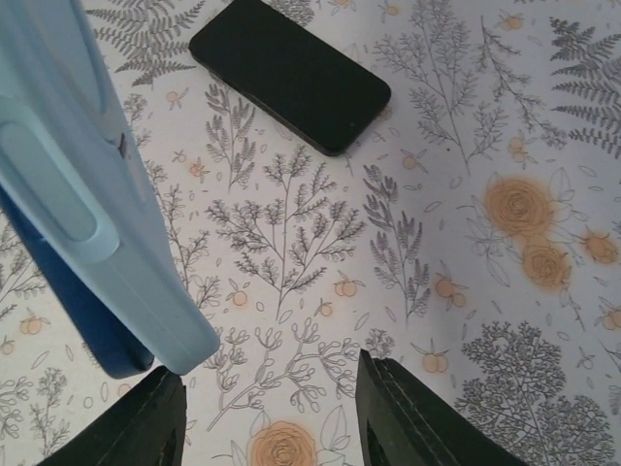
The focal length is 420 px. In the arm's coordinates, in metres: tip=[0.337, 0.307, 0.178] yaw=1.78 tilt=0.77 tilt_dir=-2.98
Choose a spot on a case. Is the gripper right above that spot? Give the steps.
Case: pixel (43, 166)
Spot straight below the gripper: (273, 379)
Error right in the picture ≈ -0.036 m
Error up in the picture ≈ 0.030 m
Picture right, in the arm's axes = (cos(yaw), sin(yaw)) = (cos(1.78), sin(1.78)) = (-0.208, 0.978)
Picture up, in the arm's axes = (-sin(yaw), cos(yaw)) = (-0.978, -0.208)
Move = error right × picture right + error up × picture up = -0.036 × (-0.208, 0.978) + 0.030 × (-0.978, -0.208) = (-0.022, -0.041) m
New position = tip + move = (0.337, 0.307) + (-0.022, -0.041) = (0.315, 0.266) m
Length of the move = √((-0.022)² + (-0.041)²) = 0.047 m
Lined up (within 0.02 m)? 0.047 ≥ 0.02, so no
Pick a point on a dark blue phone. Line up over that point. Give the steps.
Dark blue phone: pixel (77, 310)
Spot straight below the gripper: (273, 379)
Error right in the picture ≈ -0.041 m
Error up in the picture ≈ 0.014 m
Picture right, in the arm's axes = (cos(yaw), sin(yaw)) = (cos(1.78), sin(1.78)) = (-0.208, 0.978)
Picture up, in the arm's axes = (-sin(yaw), cos(yaw)) = (-0.978, -0.208)
Move = error right × picture right + error up × picture up = -0.041 × (-0.208, 0.978) + 0.014 × (-0.978, -0.208) = (-0.005, -0.043) m
New position = tip + move = (0.337, 0.307) + (-0.005, -0.043) = (0.332, 0.264) m
Length of the move = √((-0.005)² + (-0.043)²) = 0.043 m
Lined up to begin with (within 0.02 m)? 0.043 ≥ 0.02, so no
